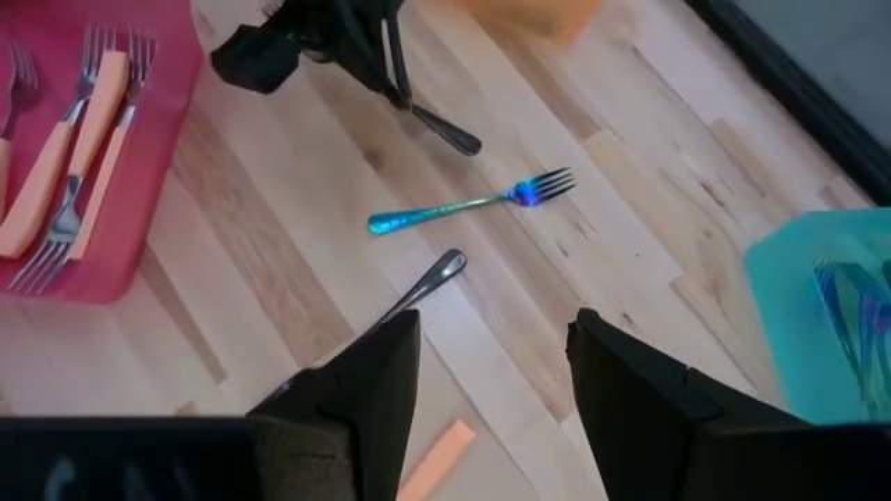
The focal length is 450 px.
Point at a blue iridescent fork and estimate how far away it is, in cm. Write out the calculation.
Location: (536, 189)
Edges: (371, 231), (572, 181)
Size in pixels = √((572 − 371)² + (231 − 181)²) = 207 px
Physical size ≈ 18.5 cm
Distance from the camera = focal length × physical size / size in pixels = 450 × 18.5 / 207 = 40.2 cm
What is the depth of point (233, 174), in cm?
36.8
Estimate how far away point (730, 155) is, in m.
0.44
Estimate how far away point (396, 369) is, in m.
0.08
